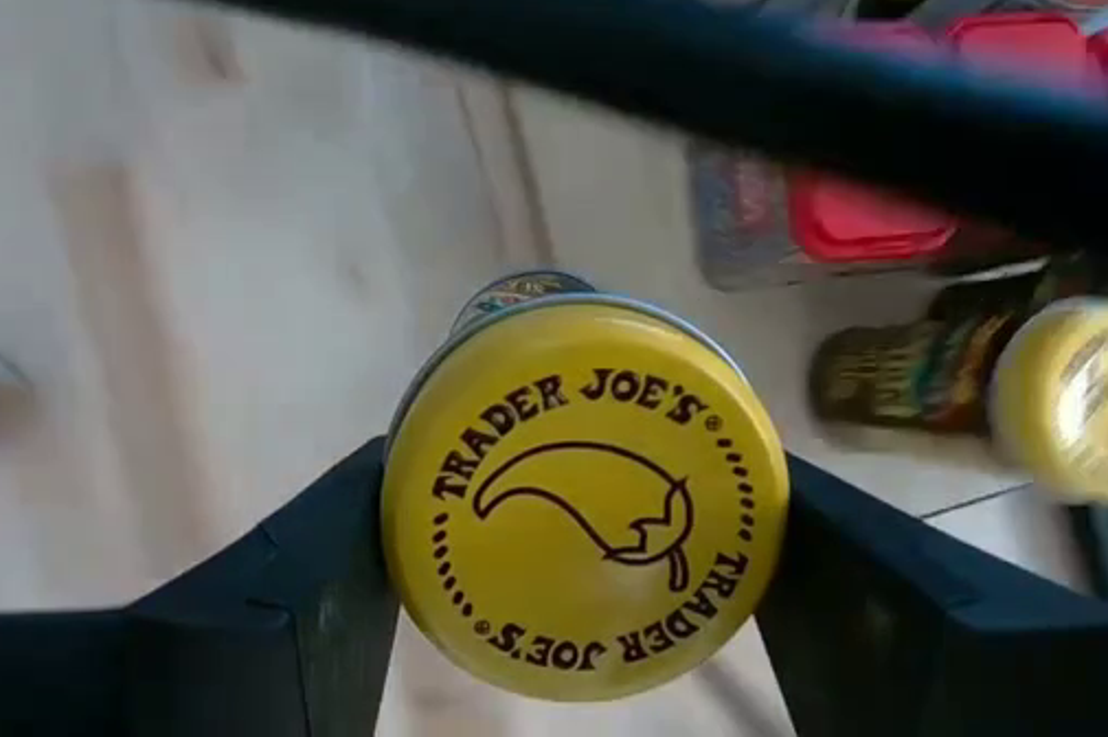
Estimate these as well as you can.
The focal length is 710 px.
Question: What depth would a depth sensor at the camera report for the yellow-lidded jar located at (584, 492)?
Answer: Depth: 81 mm.

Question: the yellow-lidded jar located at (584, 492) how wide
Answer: About 48 mm.

